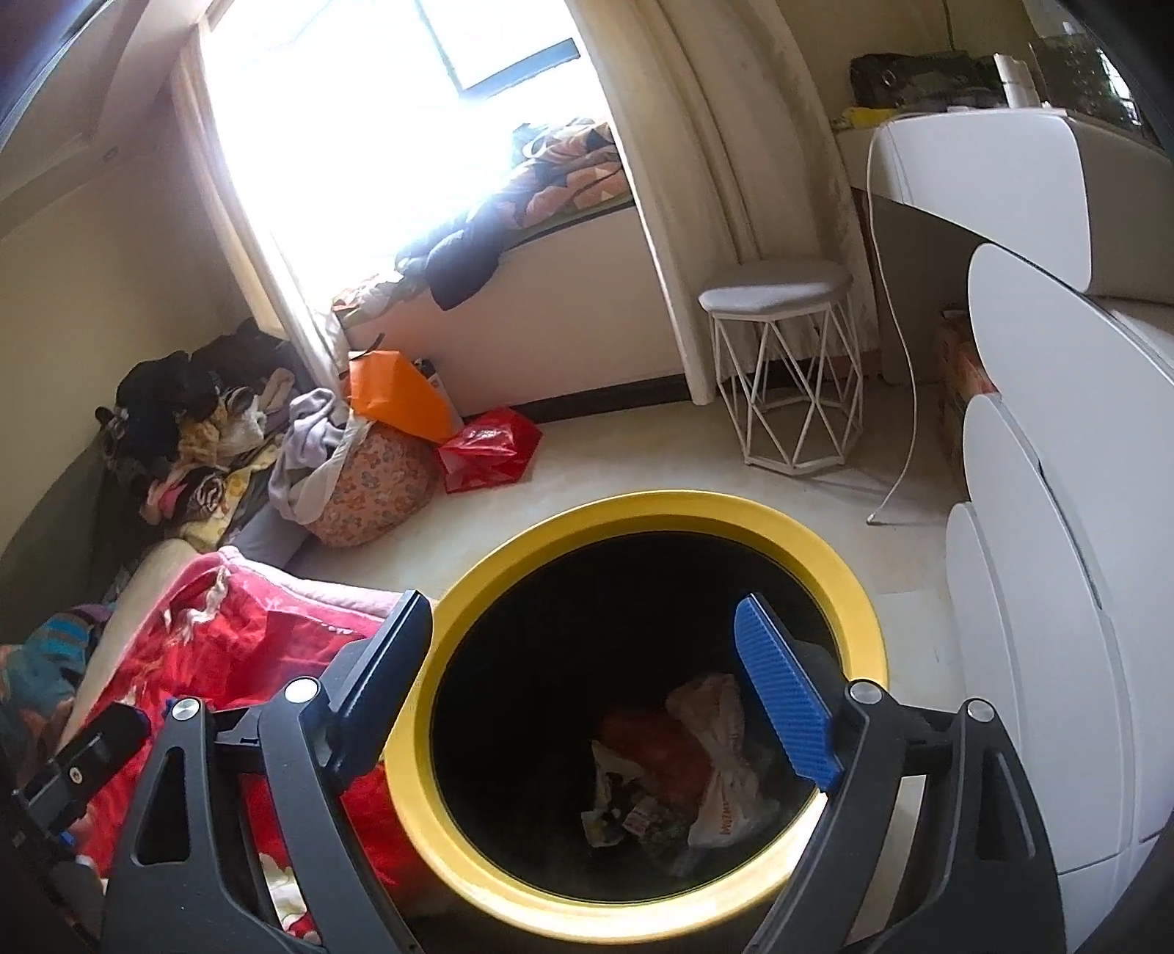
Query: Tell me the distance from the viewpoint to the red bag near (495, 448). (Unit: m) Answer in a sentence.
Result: The red bag near (495, 448) has a depth from the camera of 1.476m.
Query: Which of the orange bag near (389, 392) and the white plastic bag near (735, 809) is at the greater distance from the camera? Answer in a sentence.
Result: Between the orange bag near (389, 392) and the white plastic bag near (735, 809), the object deeper in the scene is the orange bag.
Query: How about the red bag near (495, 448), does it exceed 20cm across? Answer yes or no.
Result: yes
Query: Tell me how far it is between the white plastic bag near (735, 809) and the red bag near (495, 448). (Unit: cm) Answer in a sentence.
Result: As the crow flies, the white plastic bag near (735, 809) to the red bag near (495, 448) is 132.7cm.
